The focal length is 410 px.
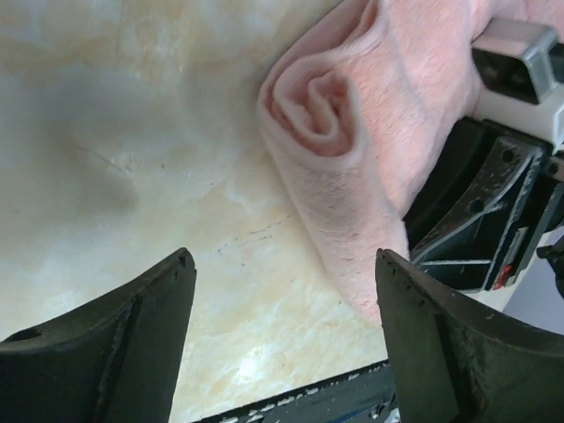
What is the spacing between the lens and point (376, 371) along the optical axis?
16.93 inches

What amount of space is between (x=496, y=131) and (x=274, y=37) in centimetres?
15.5

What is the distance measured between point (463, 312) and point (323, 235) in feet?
0.356

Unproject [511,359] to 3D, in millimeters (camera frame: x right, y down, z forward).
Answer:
(35, 23, 61)

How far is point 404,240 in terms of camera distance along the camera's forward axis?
0.681 ft

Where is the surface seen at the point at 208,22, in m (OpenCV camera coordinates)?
(-0.027, -0.068, 0.144)

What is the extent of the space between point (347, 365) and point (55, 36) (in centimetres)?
35.0

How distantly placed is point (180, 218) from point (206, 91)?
0.056 m

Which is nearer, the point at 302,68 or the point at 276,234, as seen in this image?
the point at 302,68

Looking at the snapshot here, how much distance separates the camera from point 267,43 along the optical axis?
6.42 inches

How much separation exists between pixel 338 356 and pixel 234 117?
25.6 centimetres

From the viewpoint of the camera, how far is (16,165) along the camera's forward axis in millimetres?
127

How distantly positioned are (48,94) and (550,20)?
0.921ft

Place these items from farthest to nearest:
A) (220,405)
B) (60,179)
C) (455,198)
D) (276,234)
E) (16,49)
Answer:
(220,405) → (455,198) → (276,234) → (60,179) → (16,49)

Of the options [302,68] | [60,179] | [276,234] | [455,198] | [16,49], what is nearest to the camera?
[16,49]

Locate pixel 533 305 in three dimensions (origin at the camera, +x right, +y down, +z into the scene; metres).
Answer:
(0.474, 0.177, 0.754)

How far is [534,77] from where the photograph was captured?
214 millimetres

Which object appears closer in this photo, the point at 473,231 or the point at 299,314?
the point at 473,231

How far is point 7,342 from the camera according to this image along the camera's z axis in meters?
0.067

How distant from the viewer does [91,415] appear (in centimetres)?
7.0

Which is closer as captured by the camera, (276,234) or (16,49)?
(16,49)

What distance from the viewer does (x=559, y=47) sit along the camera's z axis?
208 mm

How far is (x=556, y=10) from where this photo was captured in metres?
0.244
